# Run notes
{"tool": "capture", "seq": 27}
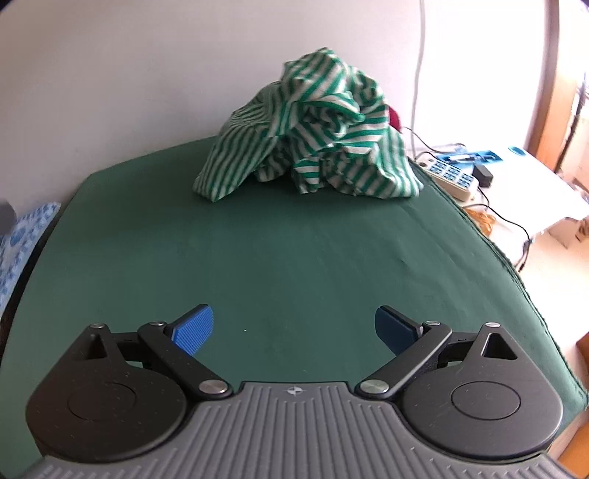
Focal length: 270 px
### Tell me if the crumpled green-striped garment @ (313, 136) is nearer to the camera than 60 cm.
Yes.

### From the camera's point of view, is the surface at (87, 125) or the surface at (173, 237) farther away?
The surface at (87, 125).

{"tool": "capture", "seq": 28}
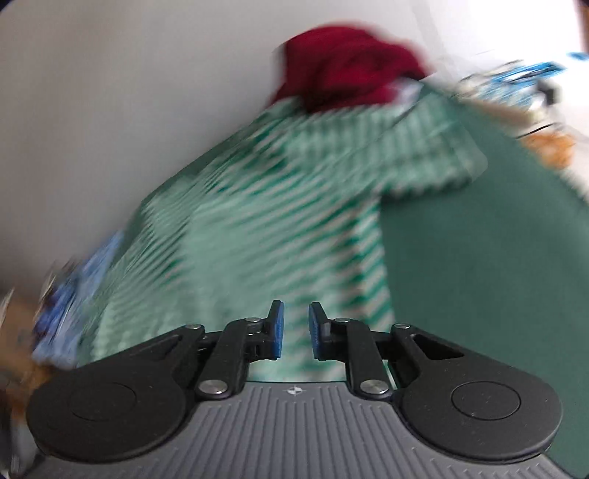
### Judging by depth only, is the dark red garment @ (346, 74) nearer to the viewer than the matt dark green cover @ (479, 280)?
No.

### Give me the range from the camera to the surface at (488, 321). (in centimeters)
13.7 cm.

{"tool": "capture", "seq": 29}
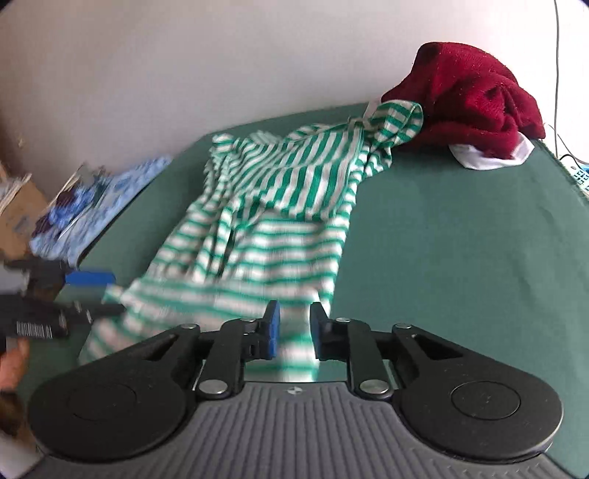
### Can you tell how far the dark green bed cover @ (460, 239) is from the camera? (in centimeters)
21.5 cm.

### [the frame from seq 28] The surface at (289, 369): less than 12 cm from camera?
No.

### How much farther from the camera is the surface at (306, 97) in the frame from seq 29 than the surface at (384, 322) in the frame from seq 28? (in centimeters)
36.9 cm.

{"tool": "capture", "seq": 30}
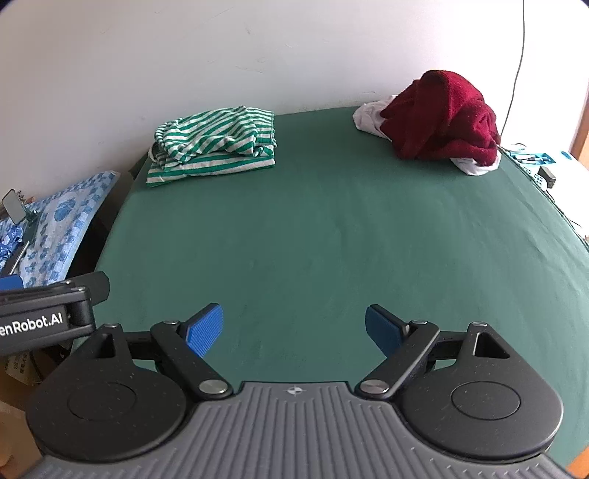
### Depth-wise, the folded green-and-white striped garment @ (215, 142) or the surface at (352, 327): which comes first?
The surface at (352, 327).

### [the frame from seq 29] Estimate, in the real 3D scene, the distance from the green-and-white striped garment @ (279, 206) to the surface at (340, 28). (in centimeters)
42.0 cm.

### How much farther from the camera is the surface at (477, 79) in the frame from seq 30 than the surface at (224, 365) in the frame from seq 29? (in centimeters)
46.1 cm.

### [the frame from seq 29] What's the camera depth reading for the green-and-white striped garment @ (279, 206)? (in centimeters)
28.0 cm.

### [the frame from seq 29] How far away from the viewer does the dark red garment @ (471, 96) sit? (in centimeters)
24.4 cm.

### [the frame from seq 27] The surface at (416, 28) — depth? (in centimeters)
48.6 cm.

